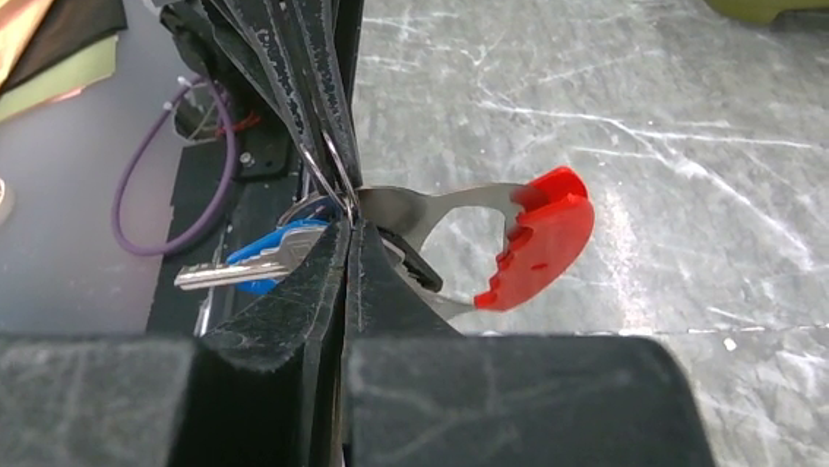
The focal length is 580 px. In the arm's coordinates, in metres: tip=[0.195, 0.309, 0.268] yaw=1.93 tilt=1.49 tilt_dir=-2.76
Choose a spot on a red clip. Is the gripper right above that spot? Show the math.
Red clip: at (551, 234)
Where the gripper would land: (483, 421)
Error right in the picture ≈ 0.052 m
Error up in the picture ≈ 0.015 m
Picture right, in the arm's axes = (cos(yaw), sin(yaw)) = (cos(1.93), sin(1.93)) = (-0.352, 0.936)
Picture up, in the arm's axes = (-sin(yaw), cos(yaw)) = (-0.936, -0.352)
Move = error right * picture right + error up * picture up = 0.052 * (-0.352, 0.936) + 0.015 * (-0.936, -0.352) = (-0.032, 0.043) m
Target = tip + move = (0.195, 0.309) + (-0.032, 0.043) = (0.163, 0.352) m
Length of the move = sqrt((-0.032)^2 + 0.043^2) = 0.054 m
Lined up (within 0.02 m)? 0.054 >= 0.02, so no
